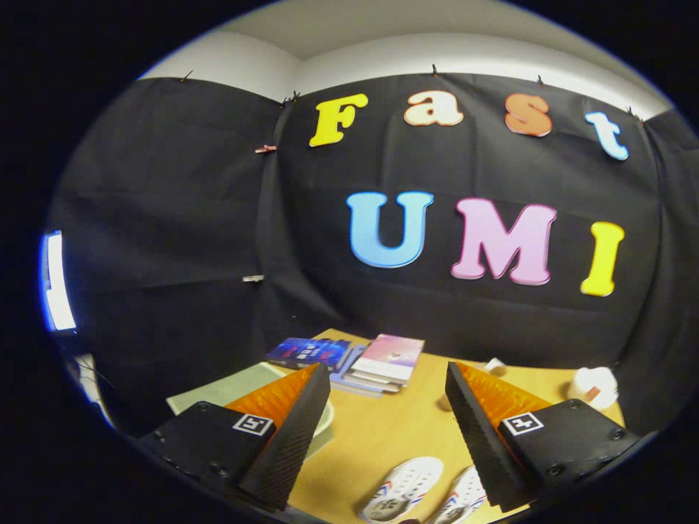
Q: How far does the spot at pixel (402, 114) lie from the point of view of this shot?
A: 33.1 inches
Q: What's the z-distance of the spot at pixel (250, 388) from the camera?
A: 17.1 inches
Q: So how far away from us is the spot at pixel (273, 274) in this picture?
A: 48.0 inches
